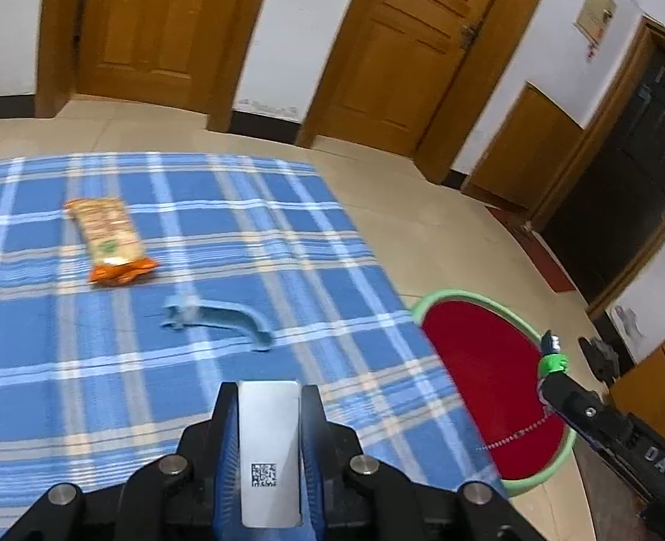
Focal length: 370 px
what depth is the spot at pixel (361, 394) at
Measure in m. I'd say 0.244 meters.
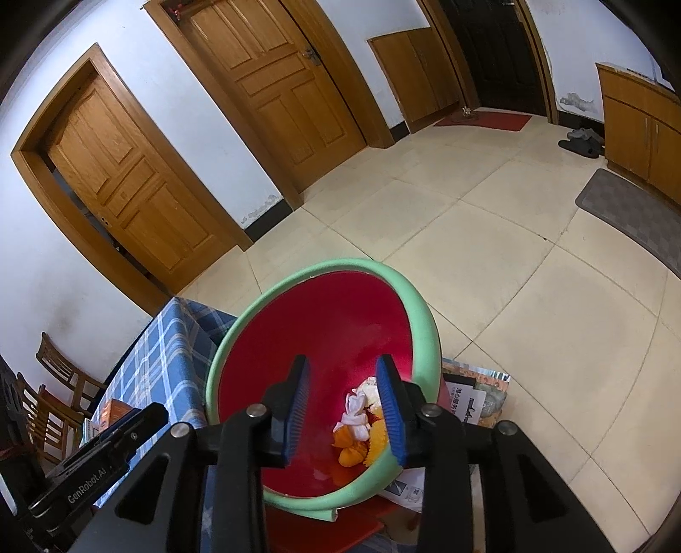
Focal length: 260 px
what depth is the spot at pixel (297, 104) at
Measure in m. I'd say 1.549 meters.
